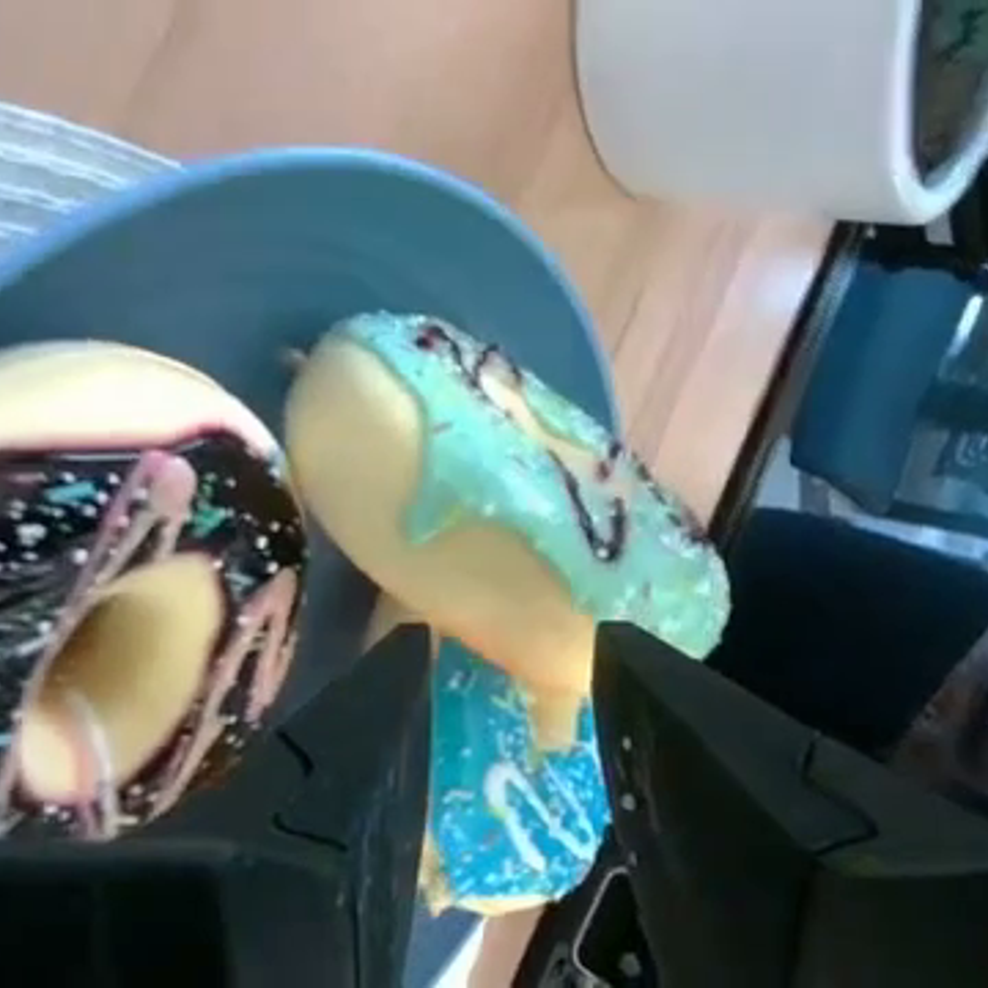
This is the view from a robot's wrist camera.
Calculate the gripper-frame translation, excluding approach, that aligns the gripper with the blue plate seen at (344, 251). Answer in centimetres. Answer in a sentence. Getting the TCP in line with the blue plate seen at (344, 251) takes 2.0 centimeters left and 4.5 centimeters up.
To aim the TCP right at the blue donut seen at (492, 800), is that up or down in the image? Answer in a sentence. In my own camera frame, to point at the blue donut seen at (492, 800) I have to go down.
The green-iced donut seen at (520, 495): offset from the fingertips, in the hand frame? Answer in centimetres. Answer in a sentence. Your fingertips get to the green-iced donut seen at (520, 495) if you move the hand 0.6 centimeters right, 1.3 centimeters up and 2.2 centimeters forward.
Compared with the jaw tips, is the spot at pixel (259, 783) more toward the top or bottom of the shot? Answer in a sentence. The spot at pixel (259, 783) is closer to the bottom edge than the jaw tips.
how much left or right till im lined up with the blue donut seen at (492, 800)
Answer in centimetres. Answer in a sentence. The side-to-side move that centers the gripper on the blue donut seen at (492, 800) is 0.6 centimeters right.
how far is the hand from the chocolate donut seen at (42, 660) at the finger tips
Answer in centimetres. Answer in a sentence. The gap between the jaw tips and the chocolate donut seen at (42, 660) is about 5.2 centimeters.
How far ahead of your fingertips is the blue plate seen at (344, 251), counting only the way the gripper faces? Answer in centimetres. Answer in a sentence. The along-axis distance from the fingertips to the blue plate seen at (344, 251) works out to 4.9 centimeters.
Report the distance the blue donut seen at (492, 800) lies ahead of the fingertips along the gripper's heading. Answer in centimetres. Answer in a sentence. For the fingertips to be even with the blue donut seen at (492, 800), the arm must advance 3.7 centimeters.
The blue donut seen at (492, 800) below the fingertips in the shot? Yes.
